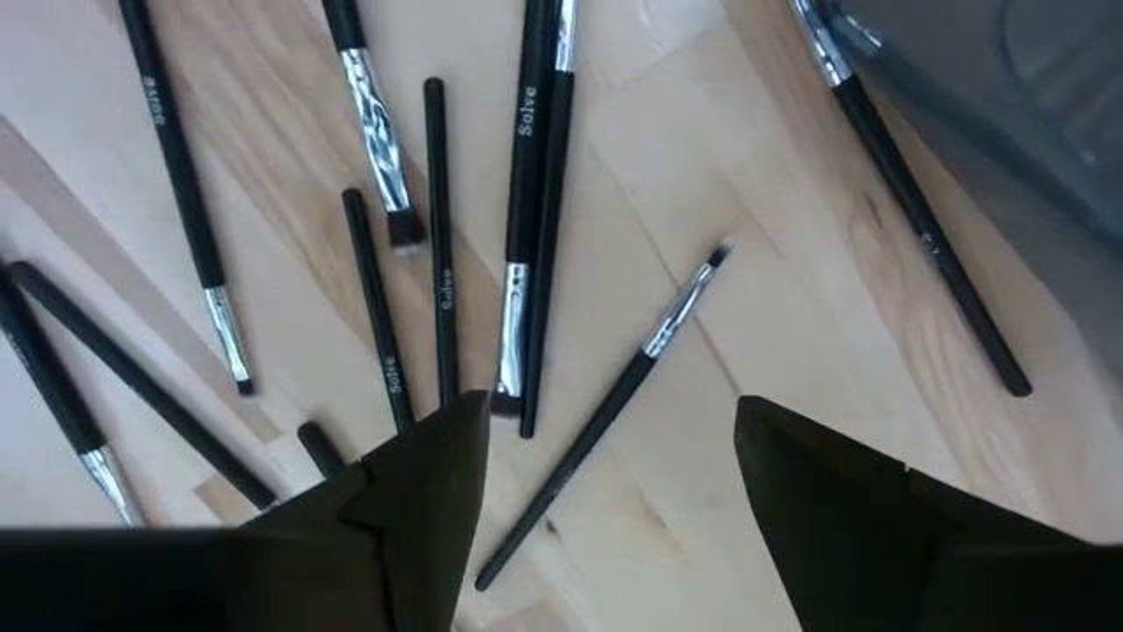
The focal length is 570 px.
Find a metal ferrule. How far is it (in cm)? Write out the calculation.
Location: (379, 139)
Edges: (354, 49), (400, 209)
Apparent span = √((400 − 354)² + (209 − 49)²) = 166 px
Physical span ≈ 4.2 cm
Depth = focal length × physical span / apparent span = 570 × 4.2 / 166 = 14.4 cm
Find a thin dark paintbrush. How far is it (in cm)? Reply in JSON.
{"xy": [629, 380], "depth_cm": 17.0}
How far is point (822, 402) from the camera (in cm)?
17.0
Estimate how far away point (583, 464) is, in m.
0.182
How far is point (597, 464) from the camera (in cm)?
18.2
